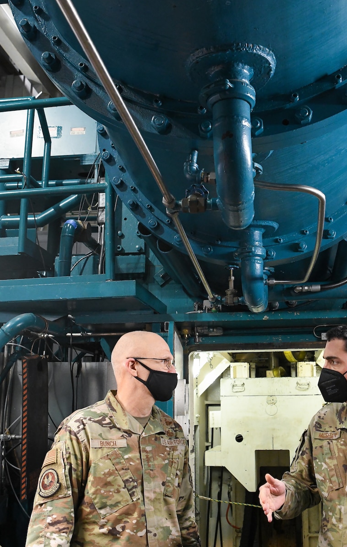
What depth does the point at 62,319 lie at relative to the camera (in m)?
4.84

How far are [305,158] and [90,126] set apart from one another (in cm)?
396

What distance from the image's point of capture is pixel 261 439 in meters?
6.79

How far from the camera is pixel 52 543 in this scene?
2262mm

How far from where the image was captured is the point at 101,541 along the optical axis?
2.41 meters

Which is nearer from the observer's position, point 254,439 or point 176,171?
point 176,171

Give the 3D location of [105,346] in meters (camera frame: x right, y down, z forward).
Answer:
(-0.55, 0.59, 4.89)

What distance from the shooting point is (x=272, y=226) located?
8.26 ft

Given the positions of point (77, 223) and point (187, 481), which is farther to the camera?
point (77, 223)

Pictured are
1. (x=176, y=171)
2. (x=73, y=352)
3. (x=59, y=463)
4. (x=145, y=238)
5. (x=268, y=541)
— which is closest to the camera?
(x=176, y=171)

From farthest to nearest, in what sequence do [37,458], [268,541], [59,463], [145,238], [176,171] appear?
[268,541] > [37,458] > [145,238] > [59,463] > [176,171]

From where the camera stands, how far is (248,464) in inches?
268

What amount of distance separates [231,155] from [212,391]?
6581 millimetres

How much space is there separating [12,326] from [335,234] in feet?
7.21

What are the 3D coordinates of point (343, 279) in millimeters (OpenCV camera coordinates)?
(1013, 32, 3538)

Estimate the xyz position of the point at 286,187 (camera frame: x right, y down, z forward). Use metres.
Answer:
(0.35, -0.27, 1.84)

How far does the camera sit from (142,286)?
13.2 feet

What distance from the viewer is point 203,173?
1785 mm

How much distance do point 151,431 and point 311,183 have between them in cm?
126

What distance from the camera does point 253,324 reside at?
451cm

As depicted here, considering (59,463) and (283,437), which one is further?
(283,437)

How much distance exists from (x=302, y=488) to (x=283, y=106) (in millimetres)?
1845

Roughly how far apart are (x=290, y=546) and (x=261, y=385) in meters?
1.95
